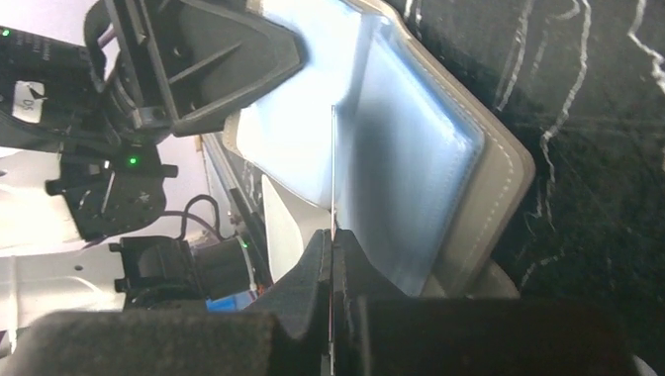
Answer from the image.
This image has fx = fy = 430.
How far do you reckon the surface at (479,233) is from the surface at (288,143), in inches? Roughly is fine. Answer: 4 in
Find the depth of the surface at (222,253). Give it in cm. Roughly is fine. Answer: 47 cm
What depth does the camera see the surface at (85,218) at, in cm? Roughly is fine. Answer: 32 cm
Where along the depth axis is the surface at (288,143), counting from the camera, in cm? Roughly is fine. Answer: 20 cm
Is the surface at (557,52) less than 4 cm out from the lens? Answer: no
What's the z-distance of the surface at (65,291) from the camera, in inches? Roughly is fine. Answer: 15 in
